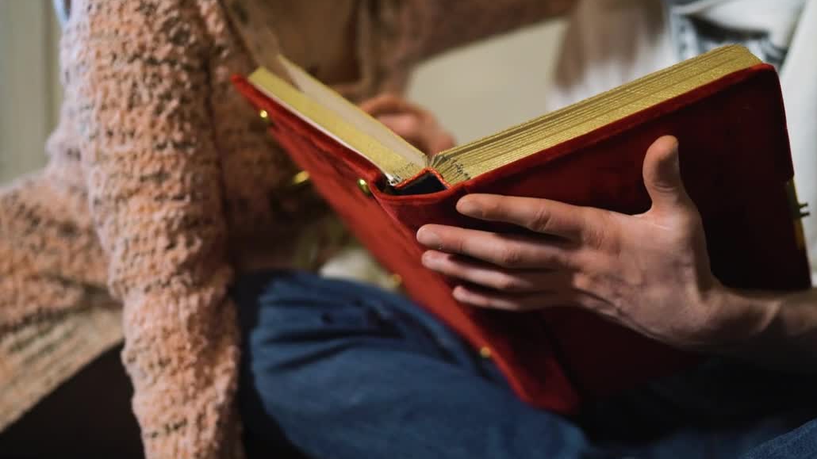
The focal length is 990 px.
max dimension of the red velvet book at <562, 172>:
34.0cm
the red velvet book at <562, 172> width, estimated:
21.2cm
